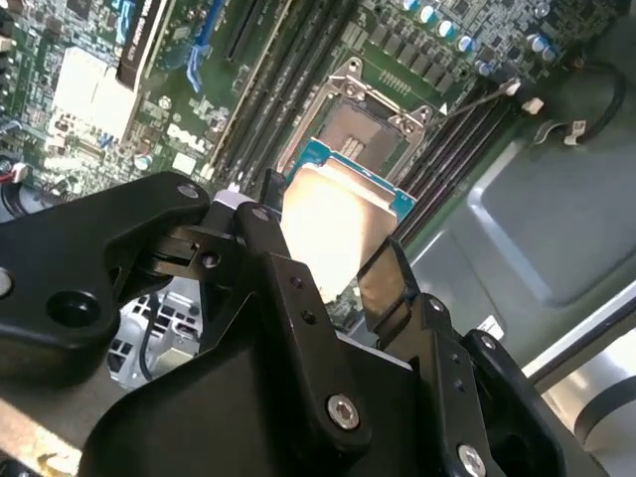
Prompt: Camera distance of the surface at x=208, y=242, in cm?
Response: 10.1 centimeters.

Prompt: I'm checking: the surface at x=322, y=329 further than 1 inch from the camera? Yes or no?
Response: Yes.

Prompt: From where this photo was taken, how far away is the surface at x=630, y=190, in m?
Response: 0.177 meters.

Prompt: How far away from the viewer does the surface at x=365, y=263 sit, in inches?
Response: 6.0 inches.

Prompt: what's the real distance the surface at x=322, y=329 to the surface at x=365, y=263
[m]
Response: 0.076 meters.

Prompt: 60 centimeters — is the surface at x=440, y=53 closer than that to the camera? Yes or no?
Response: Yes.

